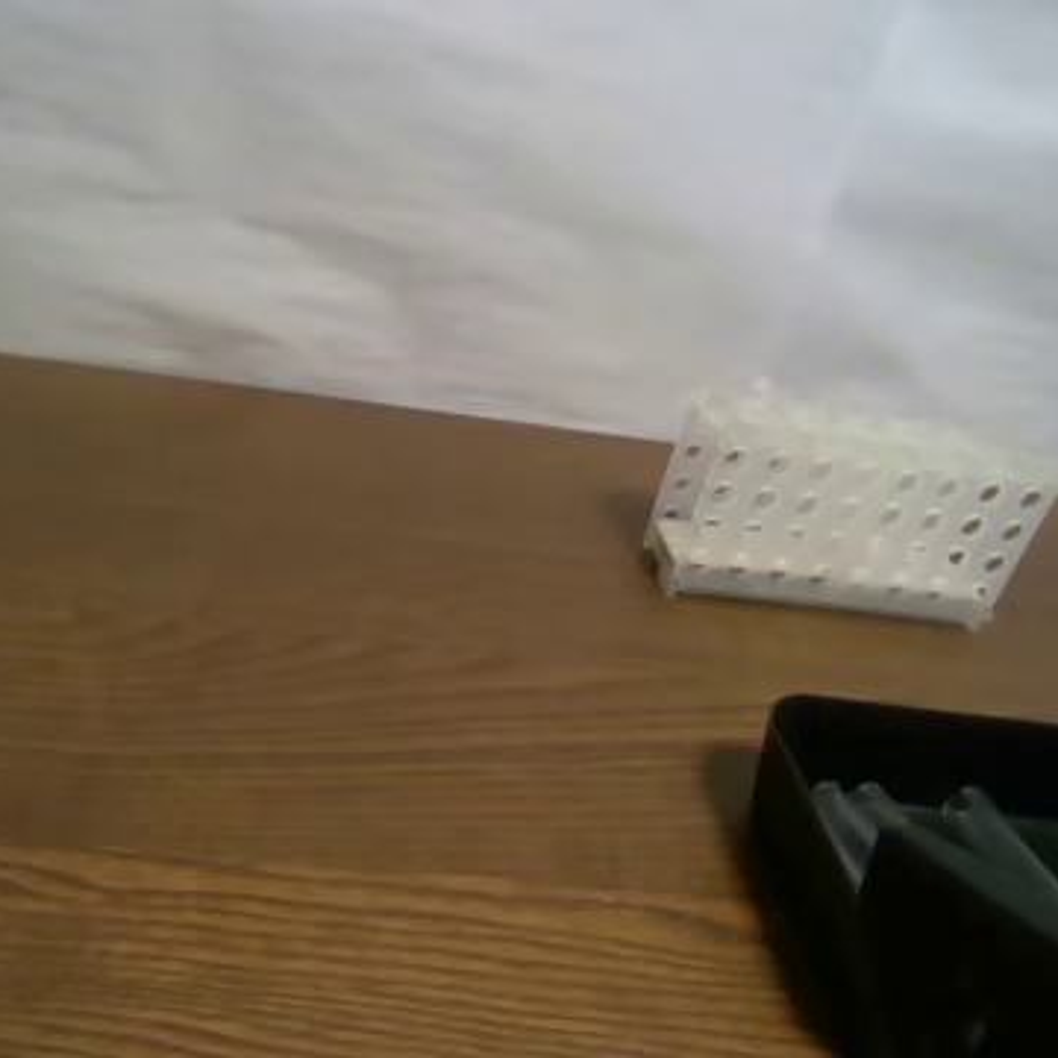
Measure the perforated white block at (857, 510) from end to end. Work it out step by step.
Real span ≈ 18.9 cm
Edge pixels: (659, 488), (1032, 531)
Span in the image = √((1032 - 659)² + (531 - 488)²) = 375 px
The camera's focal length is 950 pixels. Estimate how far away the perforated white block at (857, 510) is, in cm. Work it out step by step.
Depth = focal length × real span / span in the image = 950 × 18.9 / 375 = 47.9 cm
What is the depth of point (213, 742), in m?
0.348
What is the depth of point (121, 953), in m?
0.271
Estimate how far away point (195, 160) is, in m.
0.556
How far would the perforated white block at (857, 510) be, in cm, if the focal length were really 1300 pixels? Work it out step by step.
Depth = focal length × real span / span in the image = 1300 × 18.9 / 375 = 65.5 cm
